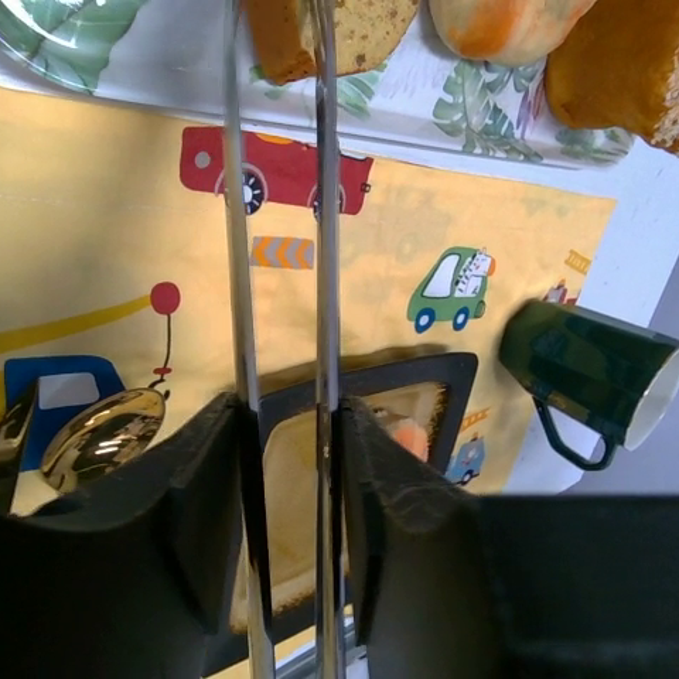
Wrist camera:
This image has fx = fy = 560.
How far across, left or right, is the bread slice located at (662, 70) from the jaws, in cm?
right: 17.8 cm

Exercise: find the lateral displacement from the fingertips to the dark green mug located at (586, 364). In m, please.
right: 0.197 m

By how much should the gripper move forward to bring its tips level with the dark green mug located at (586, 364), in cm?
15.4 cm

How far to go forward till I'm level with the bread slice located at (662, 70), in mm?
197 mm

